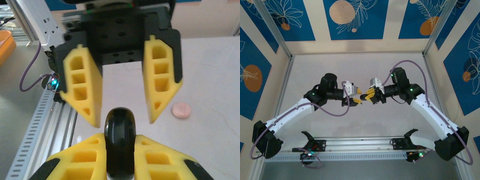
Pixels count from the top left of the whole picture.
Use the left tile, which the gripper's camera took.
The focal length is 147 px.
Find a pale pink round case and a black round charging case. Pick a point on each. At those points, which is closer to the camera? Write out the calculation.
Pale pink round case: at (180, 110), depth ≈ 40.0 cm
Black round charging case: at (120, 127), depth ≈ 8.4 cm
Comparison: 8.4 < 40.0
Closer: black round charging case
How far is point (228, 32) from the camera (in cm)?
73.6
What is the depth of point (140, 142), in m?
0.080
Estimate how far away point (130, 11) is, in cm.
11.4
